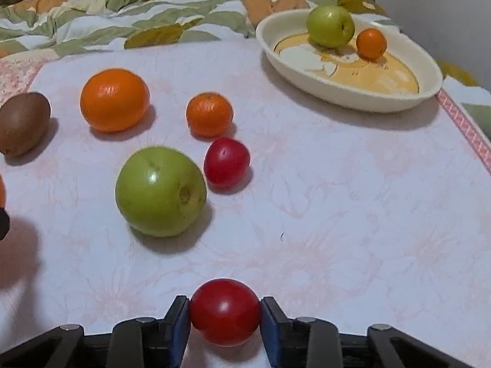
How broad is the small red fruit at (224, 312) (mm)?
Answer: approx. 29 millimeters
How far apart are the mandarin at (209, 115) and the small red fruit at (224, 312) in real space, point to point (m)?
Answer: approx. 0.165 meters
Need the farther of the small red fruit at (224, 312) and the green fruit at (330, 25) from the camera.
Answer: the green fruit
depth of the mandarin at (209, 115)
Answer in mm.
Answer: approx. 249 millimeters
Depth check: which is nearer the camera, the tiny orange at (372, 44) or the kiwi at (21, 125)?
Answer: the kiwi
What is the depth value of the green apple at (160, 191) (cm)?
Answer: approx. 18.1 centimeters
